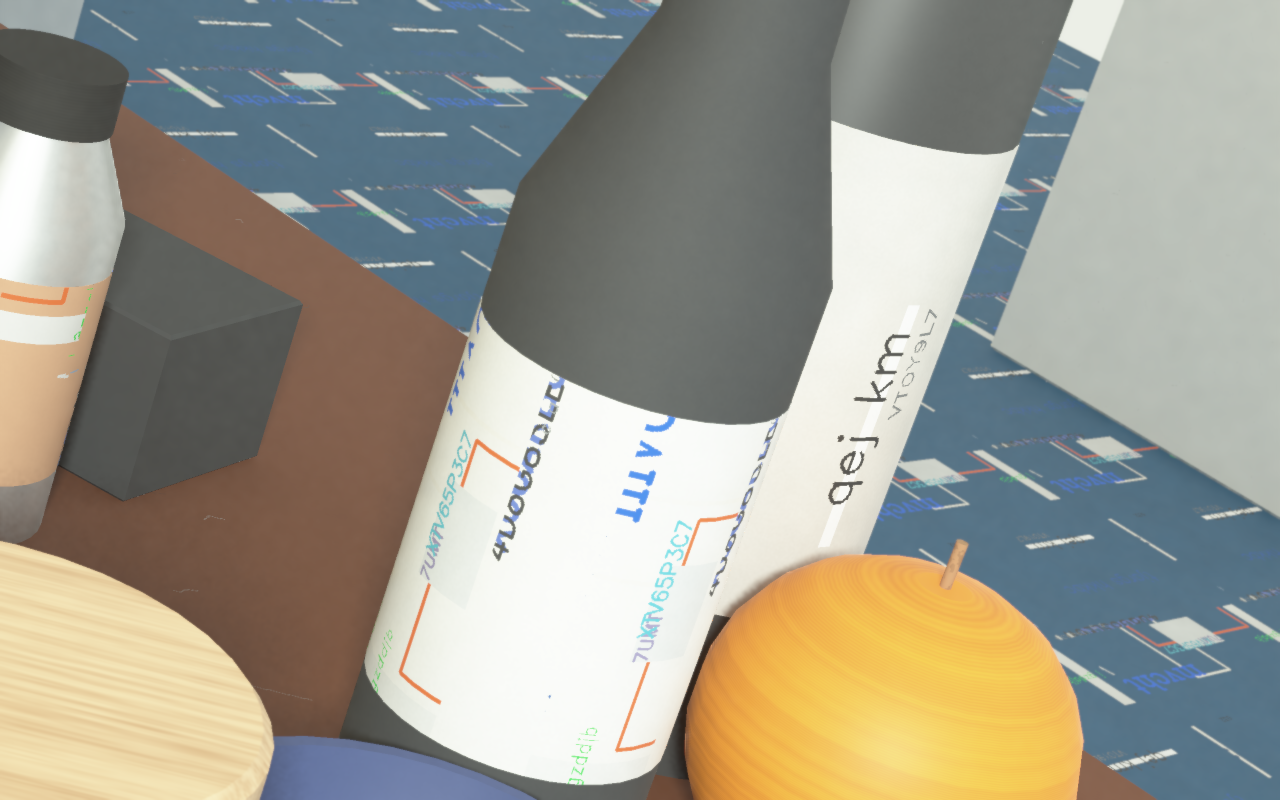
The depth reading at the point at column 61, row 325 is 691mm.
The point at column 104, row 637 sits 454mm from the camera.
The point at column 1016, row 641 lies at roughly 650mm from the camera.
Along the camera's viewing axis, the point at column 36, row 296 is 684mm out.
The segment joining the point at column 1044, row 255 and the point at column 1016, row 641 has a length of 3173mm.
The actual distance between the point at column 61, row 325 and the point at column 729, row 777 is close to 172mm.
